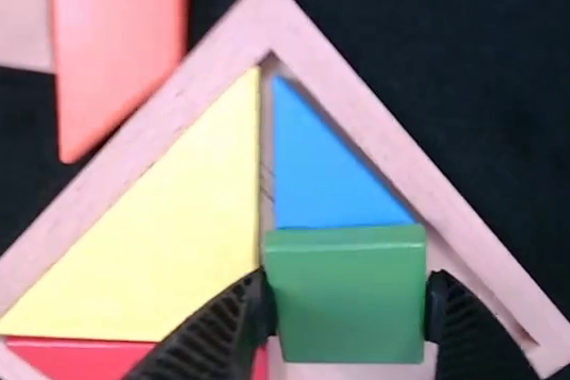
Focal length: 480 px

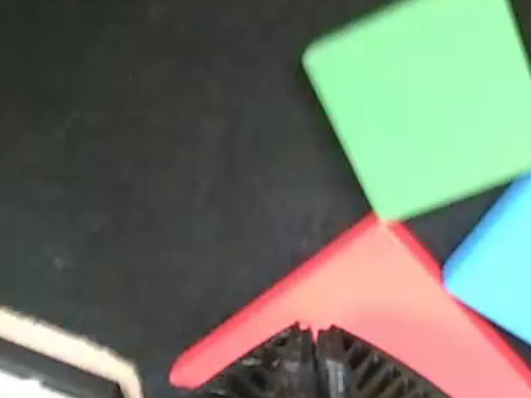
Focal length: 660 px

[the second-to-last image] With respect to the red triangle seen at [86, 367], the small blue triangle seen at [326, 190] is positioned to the right in the frame.
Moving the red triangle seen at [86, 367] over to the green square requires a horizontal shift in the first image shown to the right.
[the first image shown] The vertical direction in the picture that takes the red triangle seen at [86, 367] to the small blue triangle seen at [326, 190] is up.
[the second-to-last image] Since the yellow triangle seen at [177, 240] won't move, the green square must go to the left in the image to meet it.
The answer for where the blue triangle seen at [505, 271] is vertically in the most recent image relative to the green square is down.
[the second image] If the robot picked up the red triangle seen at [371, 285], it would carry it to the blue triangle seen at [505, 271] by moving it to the right in the frame.
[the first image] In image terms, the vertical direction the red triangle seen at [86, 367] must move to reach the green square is up.
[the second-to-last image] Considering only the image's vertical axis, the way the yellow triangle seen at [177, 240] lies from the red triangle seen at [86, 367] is up.
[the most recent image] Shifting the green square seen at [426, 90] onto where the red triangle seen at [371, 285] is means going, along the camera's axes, 0.9 cm to the left, 3.6 cm down and 2.7 cm forward.
